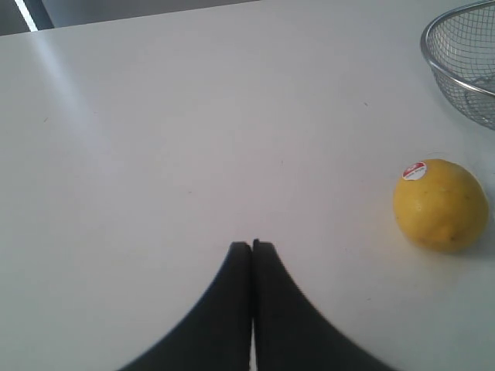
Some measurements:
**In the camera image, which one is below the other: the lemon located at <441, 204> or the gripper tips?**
The gripper tips

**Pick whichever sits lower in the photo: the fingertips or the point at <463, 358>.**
The point at <463, 358>

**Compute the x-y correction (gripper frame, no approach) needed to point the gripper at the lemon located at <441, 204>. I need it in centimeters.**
Right by 12.1cm; down by 3.4cm

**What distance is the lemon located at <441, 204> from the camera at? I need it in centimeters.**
About 24.1cm

